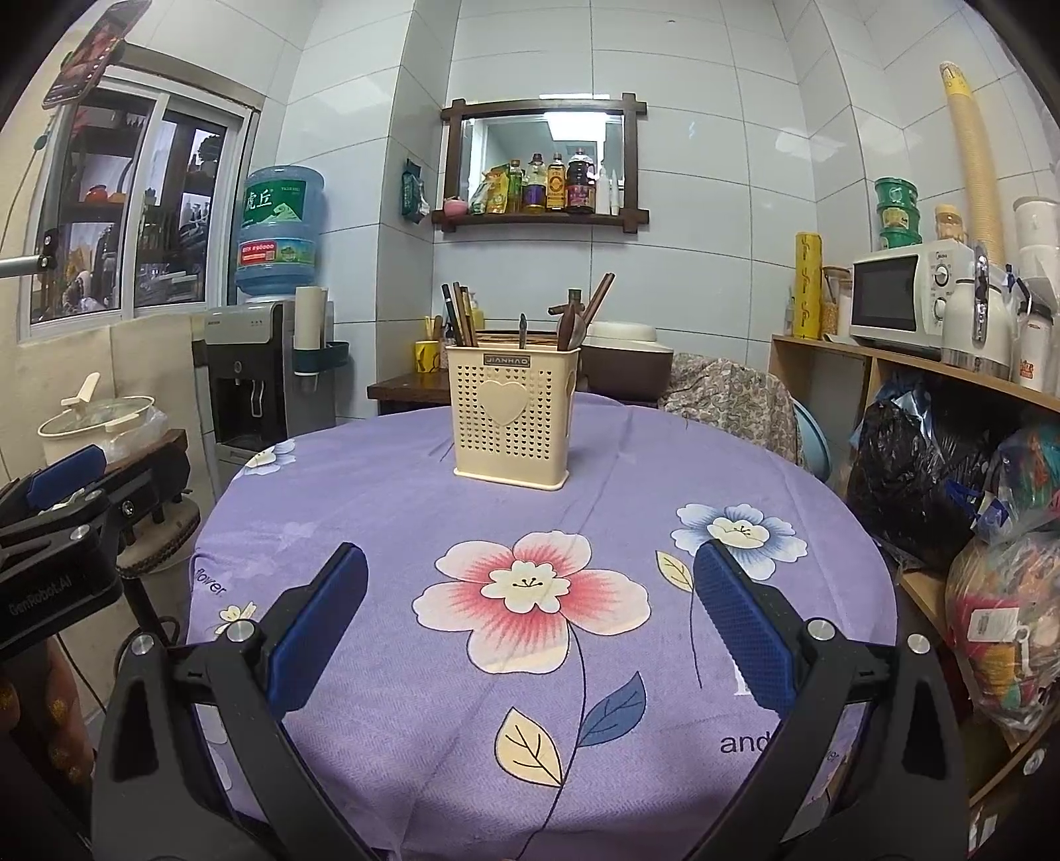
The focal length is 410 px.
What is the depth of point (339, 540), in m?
0.32
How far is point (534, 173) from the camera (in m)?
1.22
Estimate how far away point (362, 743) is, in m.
0.14
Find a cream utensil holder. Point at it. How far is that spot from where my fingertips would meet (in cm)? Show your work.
Where the fingertips would meet: pixel (534, 540), depth ≈ 12.9 cm
Cream utensil holder: pixel (513, 396), depth ≈ 43.3 cm
Forward = object depth - fingertip depth = 43.3 - 12.9 = 30.4 cm
Right of the fingertips ≈ -1.9 cm
Down from the fingertips ≈ -7.0 cm
Straight-line distance = √(forward² + right² + down²) = √(30.4² + (-1.9)² + (-7.0)²) = 31.3 cm
